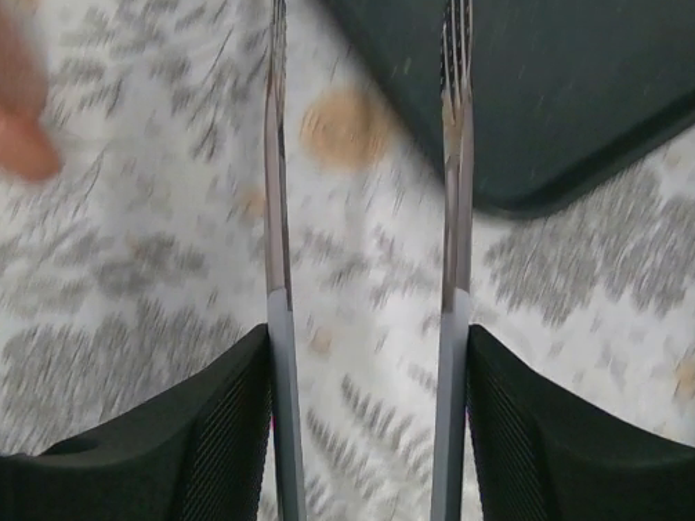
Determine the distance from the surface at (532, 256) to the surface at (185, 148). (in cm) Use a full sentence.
The distance from the surface at (532, 256) to the surface at (185, 148) is 16.1 centimeters.
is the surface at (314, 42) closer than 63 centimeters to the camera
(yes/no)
Yes.
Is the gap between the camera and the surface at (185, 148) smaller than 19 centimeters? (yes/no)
No.
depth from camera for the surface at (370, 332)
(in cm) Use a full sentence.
The depth of the surface at (370, 332) is 25.6 centimeters.
